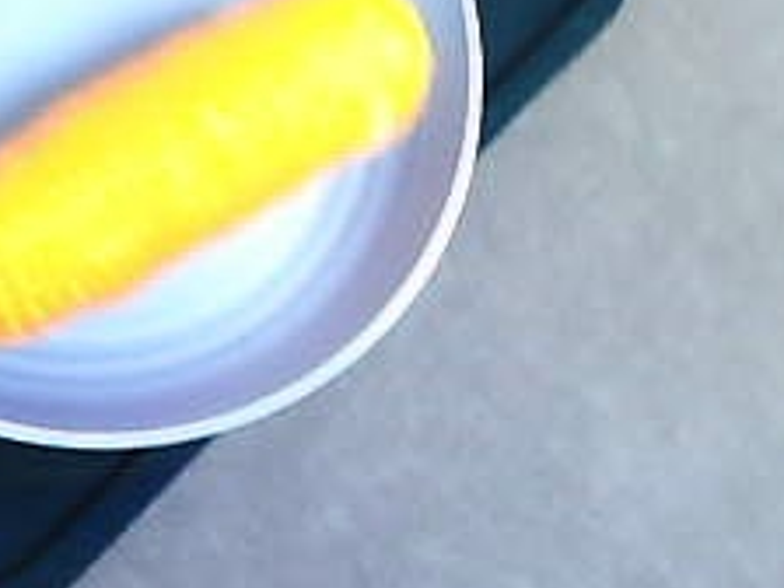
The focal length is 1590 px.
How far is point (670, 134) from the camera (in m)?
0.45
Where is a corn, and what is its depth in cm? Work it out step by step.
Position in the image: (141, 166)
Opposite edges: (109, 72), (204, 239)
Span in the image = sqrt((204 - 109)^2 + (239 - 72)^2) = 192 px
Physical span: about 4.7 cm
Depth = focal length * physical span / span in the image = 1590 * 4.7 / 192 = 38.9 cm
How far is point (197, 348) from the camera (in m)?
0.39
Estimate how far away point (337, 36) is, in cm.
39.2
